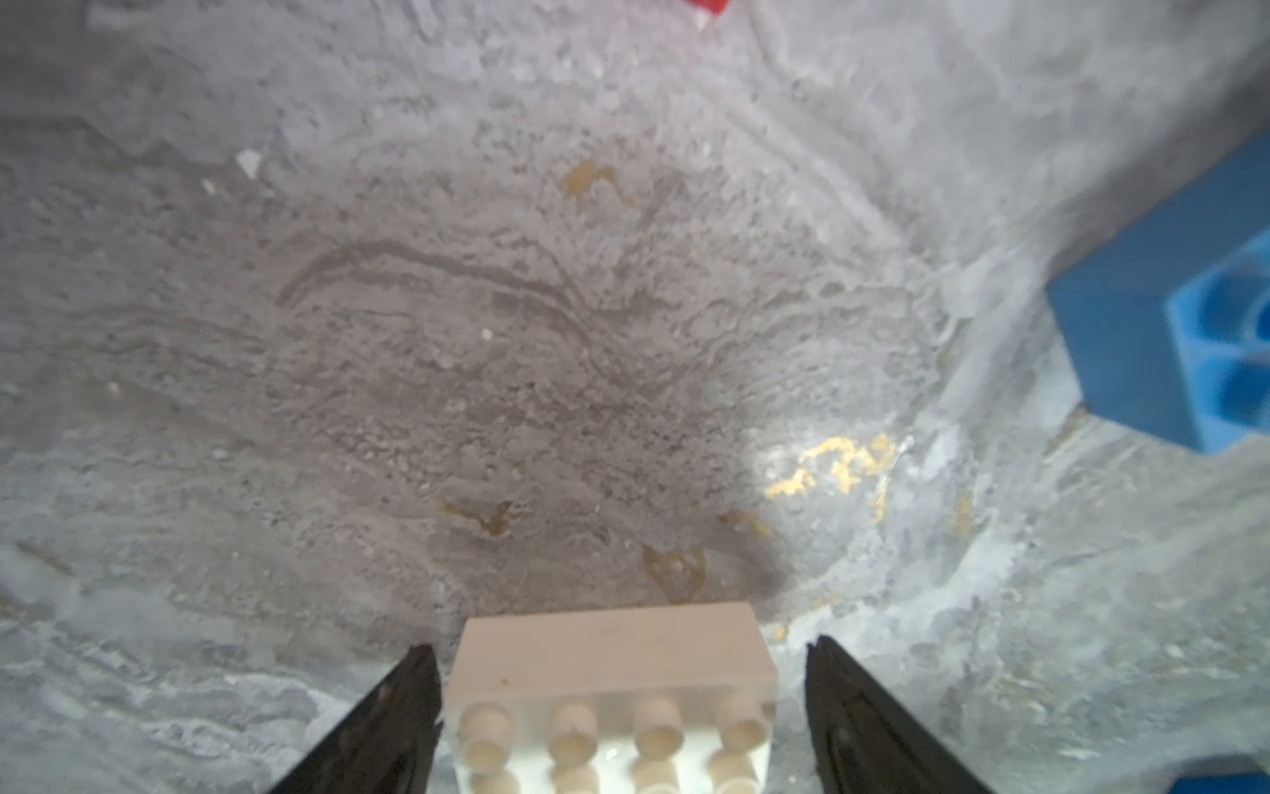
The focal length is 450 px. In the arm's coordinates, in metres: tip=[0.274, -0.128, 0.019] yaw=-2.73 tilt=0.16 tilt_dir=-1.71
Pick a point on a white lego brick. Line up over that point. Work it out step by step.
White lego brick: at (611, 687)
Going straight down, the gripper lands at: (624, 658)
Gap right in the image ≈ -0.004 m
Gap up in the image ≈ 0.009 m (as if seen from straight overhead; perspective puts the point's pixel below the landing spot)
Image right, in the arm's axes = (cos(yaw), sin(yaw)) = (cos(-2.73), sin(-2.73)) = (-0.916, -0.400)
Image up, in the arm's axes = (-sin(yaw), cos(yaw)) = (0.400, -0.916)
Move = gap right × image right + gap up × image up = -0.004 × (-0.916, -0.400) + 0.009 × (0.400, -0.916) = (0.007, -0.007) m
New position = tip + move = (0.274, -0.128) + (0.007, -0.007) = (0.281, -0.135) m
Distance to move = √(0.007² + (-0.007)²) = 0.010 m
Already lined up (within 0.02 m)? 0.010 < 0.02, so yes
